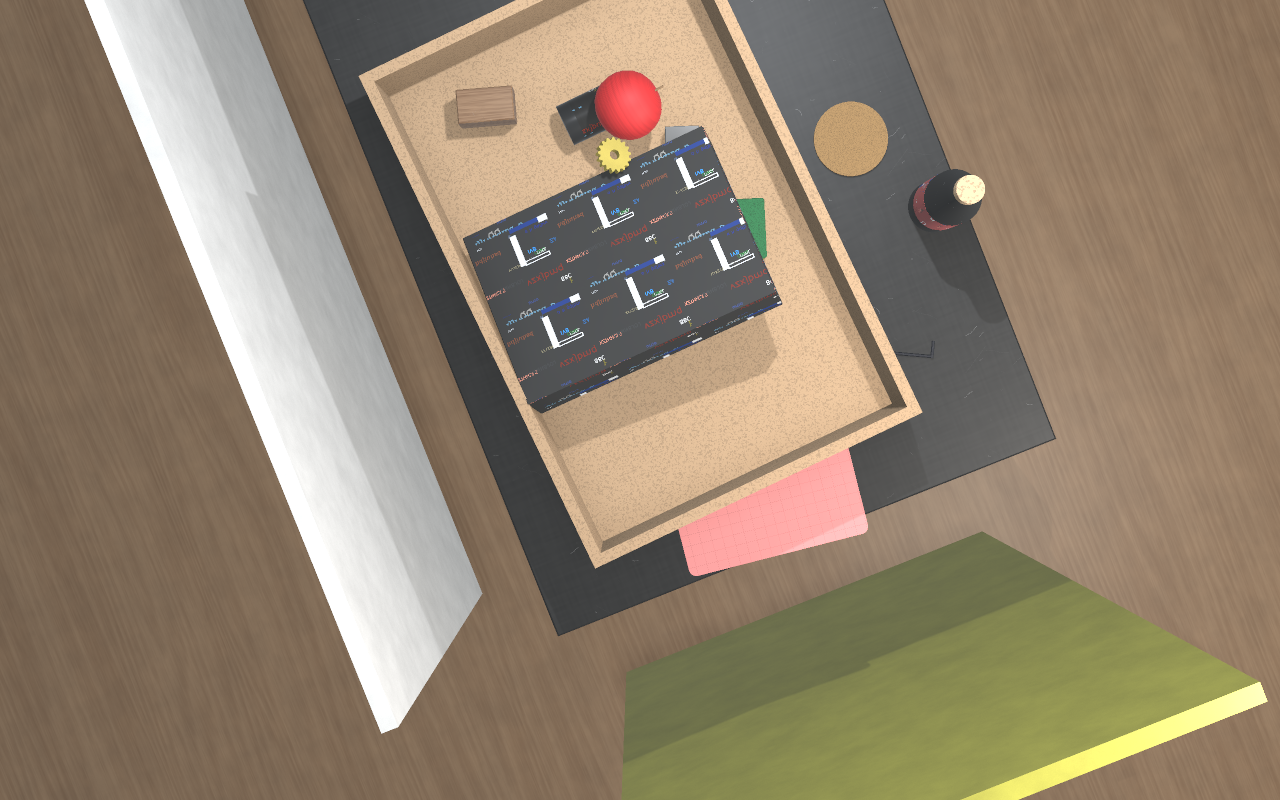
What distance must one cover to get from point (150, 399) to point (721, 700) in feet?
3.763

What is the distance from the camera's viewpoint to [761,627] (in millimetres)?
2935

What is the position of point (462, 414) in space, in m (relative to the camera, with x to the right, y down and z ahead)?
(-0.300, 0.024, 3.004)

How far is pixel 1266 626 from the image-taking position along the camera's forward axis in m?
3.016

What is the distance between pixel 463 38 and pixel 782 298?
18.54 inches

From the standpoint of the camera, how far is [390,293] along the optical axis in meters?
2.998

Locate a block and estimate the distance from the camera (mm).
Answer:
[486,106], 2018 mm

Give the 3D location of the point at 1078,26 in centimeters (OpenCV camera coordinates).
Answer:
(73.6, -62.7, 298.4)

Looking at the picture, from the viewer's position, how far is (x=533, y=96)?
81.28 inches

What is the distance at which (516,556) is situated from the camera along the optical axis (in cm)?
301.1

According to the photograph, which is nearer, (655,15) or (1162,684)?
(1162,684)

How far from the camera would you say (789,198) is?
2.068 metres

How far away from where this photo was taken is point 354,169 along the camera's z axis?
299.1cm

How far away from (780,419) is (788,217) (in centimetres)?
23.5

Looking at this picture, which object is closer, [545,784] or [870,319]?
[870,319]

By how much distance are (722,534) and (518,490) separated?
0.802 ft

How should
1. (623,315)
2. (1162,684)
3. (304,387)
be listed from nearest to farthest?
(1162,684) → (623,315) → (304,387)

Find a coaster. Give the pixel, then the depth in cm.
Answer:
[850,138], 206.5 cm

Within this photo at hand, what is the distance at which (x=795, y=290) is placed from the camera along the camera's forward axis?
2072 mm
